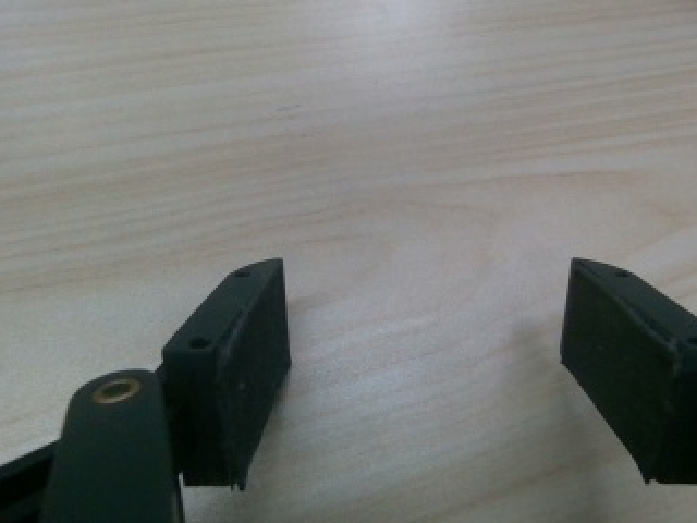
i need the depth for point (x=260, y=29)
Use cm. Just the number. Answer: 15.5
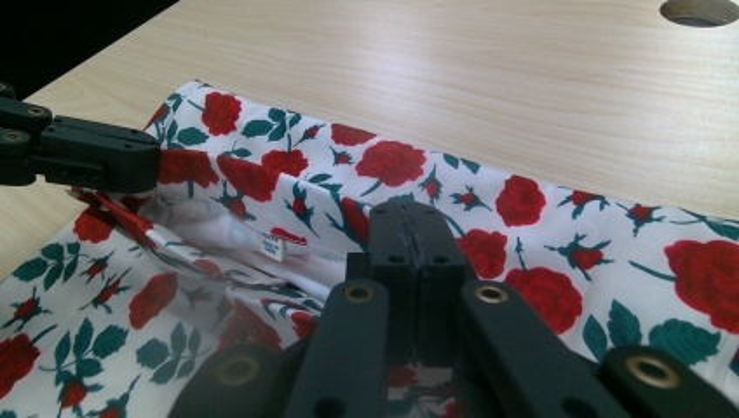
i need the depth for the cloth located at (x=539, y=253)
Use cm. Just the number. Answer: 17.4
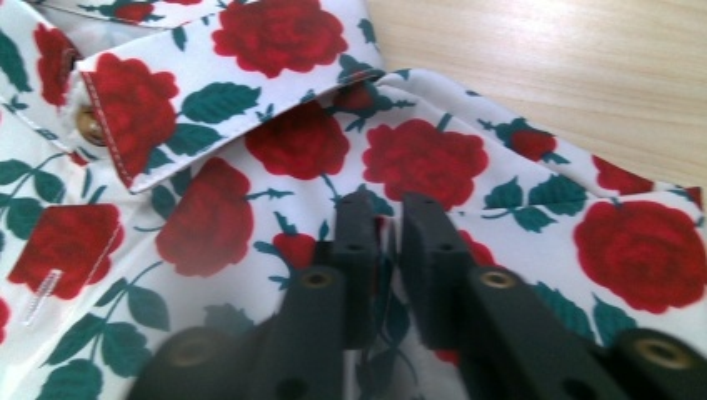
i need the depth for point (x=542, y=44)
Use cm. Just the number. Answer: 14.4
